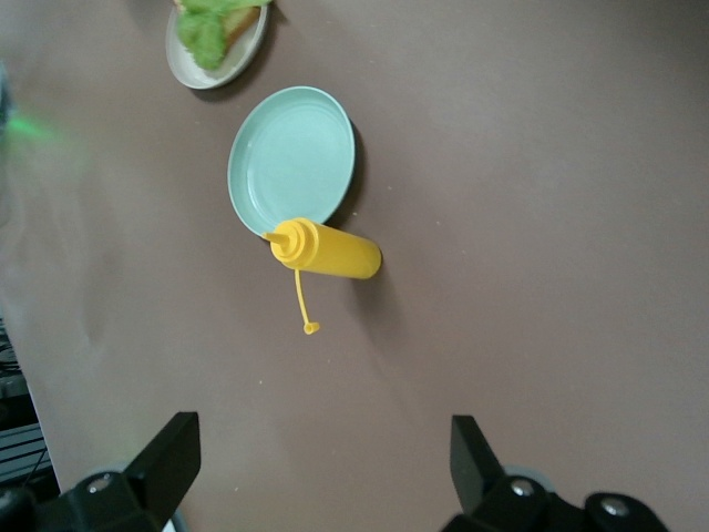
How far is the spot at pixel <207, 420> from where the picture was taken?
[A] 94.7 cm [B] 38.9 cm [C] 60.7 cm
C
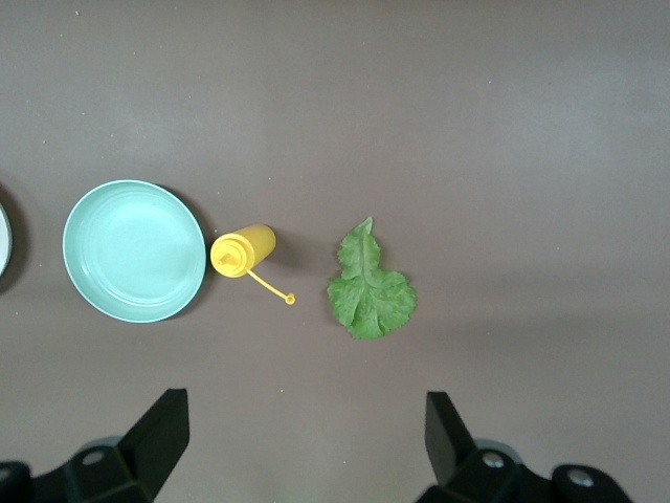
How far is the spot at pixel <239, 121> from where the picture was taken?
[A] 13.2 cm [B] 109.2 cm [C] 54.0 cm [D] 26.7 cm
C
